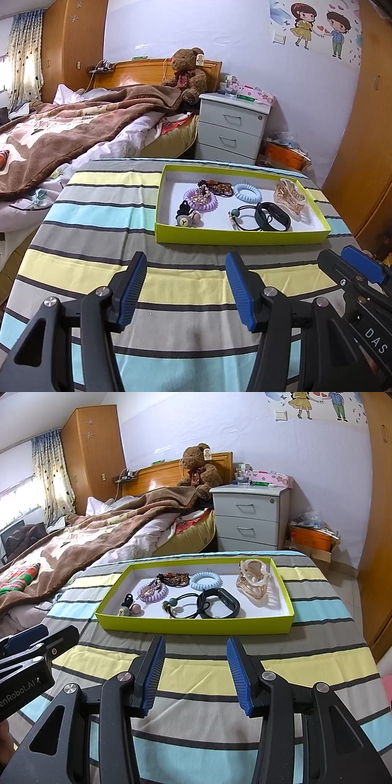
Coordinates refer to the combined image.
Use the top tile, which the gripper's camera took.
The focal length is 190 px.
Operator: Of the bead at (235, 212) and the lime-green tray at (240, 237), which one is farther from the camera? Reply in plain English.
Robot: The bead sits farther back.
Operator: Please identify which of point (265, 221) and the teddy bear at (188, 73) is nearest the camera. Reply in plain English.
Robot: Point (265, 221).
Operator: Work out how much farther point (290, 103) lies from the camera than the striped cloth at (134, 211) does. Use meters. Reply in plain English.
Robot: 0.873 metres behind.
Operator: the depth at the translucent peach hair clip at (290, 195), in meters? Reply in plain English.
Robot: That's 0.295 metres.
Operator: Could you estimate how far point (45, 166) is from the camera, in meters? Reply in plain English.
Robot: Around 0.416 metres.
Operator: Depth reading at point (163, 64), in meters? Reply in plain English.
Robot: Somewhere near 1.311 metres.
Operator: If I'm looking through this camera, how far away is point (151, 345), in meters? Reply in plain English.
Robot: Its depth is about 0.129 metres.
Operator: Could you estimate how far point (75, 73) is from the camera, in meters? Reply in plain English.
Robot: Maybe 1.360 metres.
